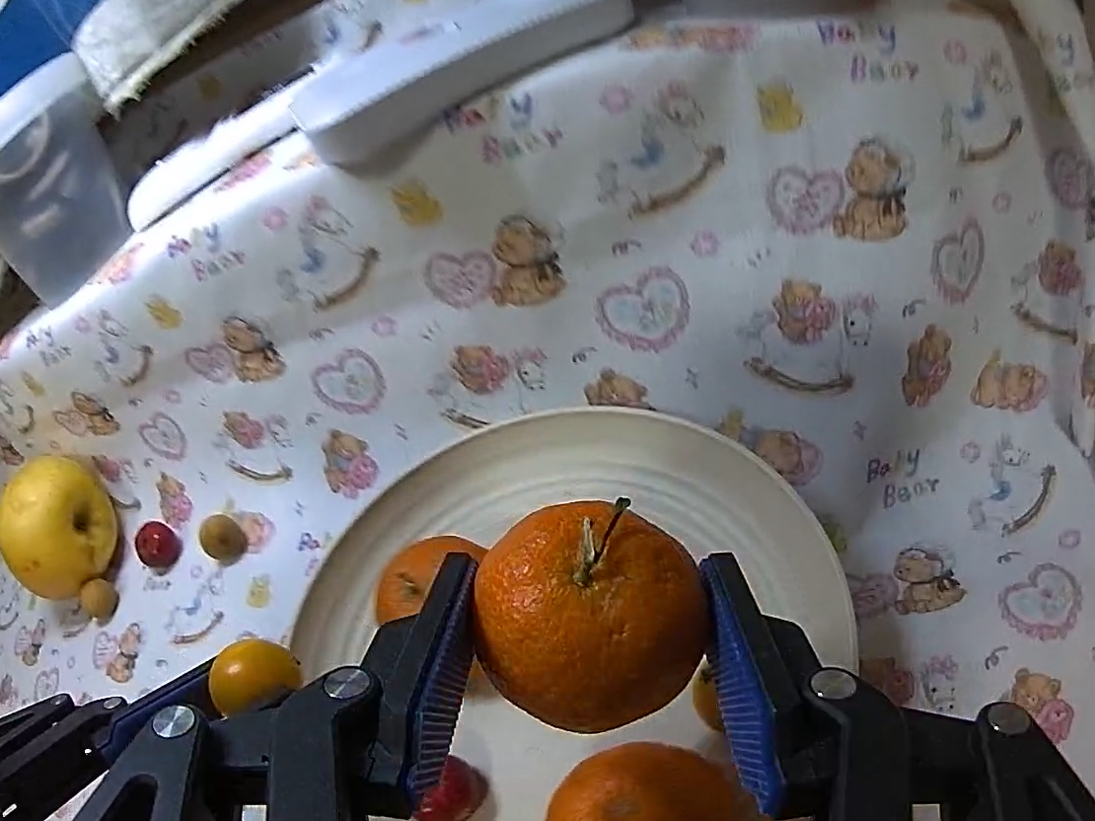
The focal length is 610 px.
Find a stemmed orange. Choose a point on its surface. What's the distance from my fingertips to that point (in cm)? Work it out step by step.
Where the fingertips would meet: pixel (595, 577), depth ≈ 12.9 cm
Stemmed orange: pixel (588, 615), depth ≈ 9.6 cm
Ahead = object depth - fingertip depth = 9.6 - 12.9 = -3.3 cm
Right of the fingertips ≈ -0.1 cm
Down from the fingertips ≈ -0.3 cm
Distance = √(ahead² + right² + down²) = √((-3.3)² + (-0.1)² + (-0.3)²) = 3.3 cm
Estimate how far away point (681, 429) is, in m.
0.219
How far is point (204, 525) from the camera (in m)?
0.260
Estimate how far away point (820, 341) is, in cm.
21.3
